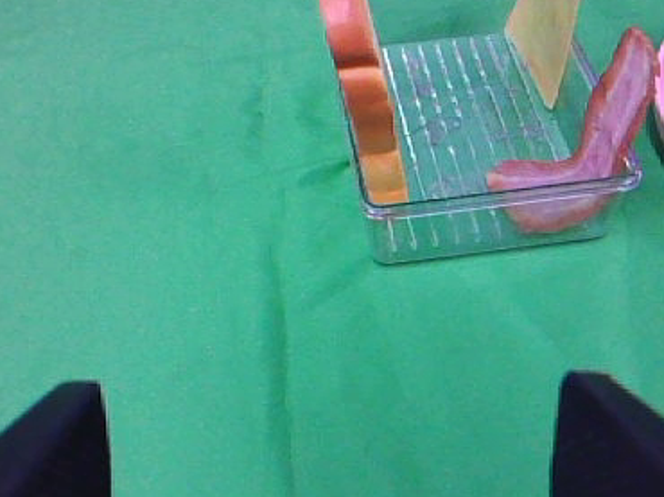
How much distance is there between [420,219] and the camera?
1.408 feet

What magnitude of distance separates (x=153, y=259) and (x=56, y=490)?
1.185ft

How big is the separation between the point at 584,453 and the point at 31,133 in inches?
18.31

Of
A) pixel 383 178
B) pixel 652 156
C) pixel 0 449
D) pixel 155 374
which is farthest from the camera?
pixel 652 156

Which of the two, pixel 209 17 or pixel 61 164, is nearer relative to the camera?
pixel 61 164

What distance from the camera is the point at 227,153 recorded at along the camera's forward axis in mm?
501

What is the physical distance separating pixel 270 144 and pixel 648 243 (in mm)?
210

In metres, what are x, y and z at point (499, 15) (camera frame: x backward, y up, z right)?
(-0.557, 0.148, 0.106)

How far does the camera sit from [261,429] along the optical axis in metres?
0.394

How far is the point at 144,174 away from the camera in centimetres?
49.2

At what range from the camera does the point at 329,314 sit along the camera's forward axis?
429 millimetres

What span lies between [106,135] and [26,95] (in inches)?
2.59

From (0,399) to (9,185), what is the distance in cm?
13.6

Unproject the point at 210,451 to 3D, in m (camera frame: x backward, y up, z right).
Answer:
(-0.389, -0.088, -0.052)

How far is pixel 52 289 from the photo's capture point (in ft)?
1.463

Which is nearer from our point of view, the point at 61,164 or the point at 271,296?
the point at 271,296

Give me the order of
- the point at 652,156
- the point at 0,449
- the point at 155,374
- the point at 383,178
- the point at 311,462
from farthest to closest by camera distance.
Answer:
the point at 652,156 → the point at 383,178 → the point at 155,374 → the point at 311,462 → the point at 0,449

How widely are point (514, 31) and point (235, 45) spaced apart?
0.174 m

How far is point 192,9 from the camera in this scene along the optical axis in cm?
58.5

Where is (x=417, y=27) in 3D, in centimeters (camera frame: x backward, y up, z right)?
(-55.7, 14.0, 5.4)

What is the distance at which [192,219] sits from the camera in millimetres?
470

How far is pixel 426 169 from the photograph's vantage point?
486 mm

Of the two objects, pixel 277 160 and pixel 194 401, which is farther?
pixel 277 160
